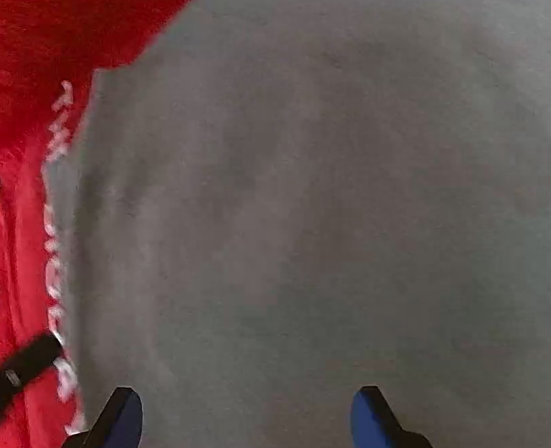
[request] How much distance lies between point 353,264 and the grey garment located at 425,208, point to point?
(A) 2.0 cm
(B) 9.0 cm
(C) 3.3 cm
(D) 5.4 cm
[reply] C
[request] How much distance lies between point 452,318 and point 458,11, point to point?
(A) 21.4 cm
(B) 12.2 cm
[reply] B
[request] How much distance lies between point 249,39 and point 393,237, point to point?
(A) 12.6 cm
(B) 1.5 cm
(C) 6.3 cm
(D) 3.1 cm
[reply] A
[request] How much distance lies between point 476,312 and point 447,139, point to point?
(A) 6.0 cm
(B) 11.8 cm
[reply] A
